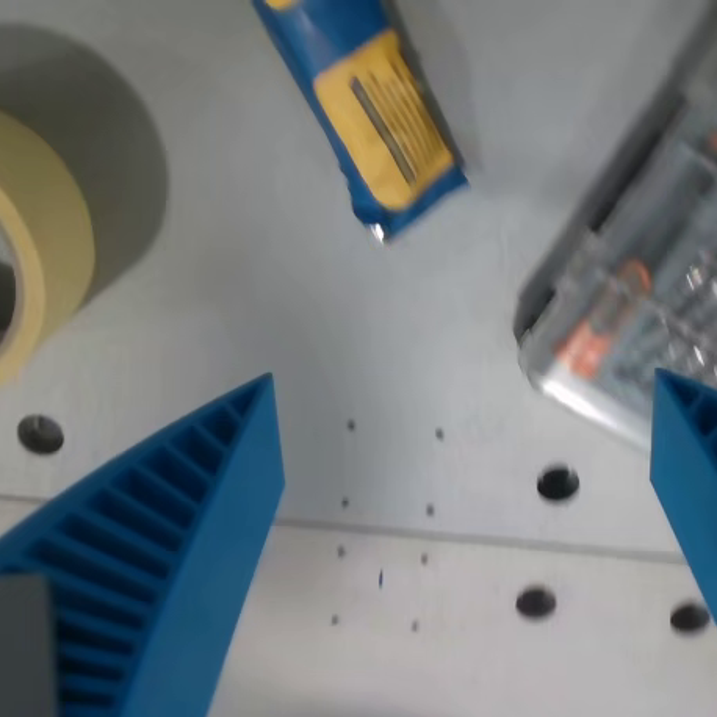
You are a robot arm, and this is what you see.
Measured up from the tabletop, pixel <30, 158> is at 1.9 cm.
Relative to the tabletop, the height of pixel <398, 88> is 2.6 cm.
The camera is 34.5 cm above the tabletop.
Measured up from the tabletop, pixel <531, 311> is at 0.0 cm.
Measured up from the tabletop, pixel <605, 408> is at 1.9 cm.
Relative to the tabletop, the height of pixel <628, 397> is 1.8 cm.
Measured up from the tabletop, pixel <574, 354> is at 1.8 cm.
